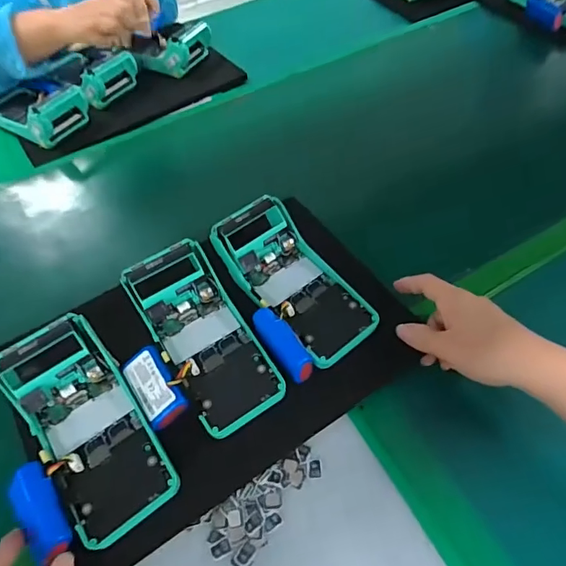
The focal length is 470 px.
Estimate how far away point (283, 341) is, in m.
0.399
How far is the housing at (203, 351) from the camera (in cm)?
40.8
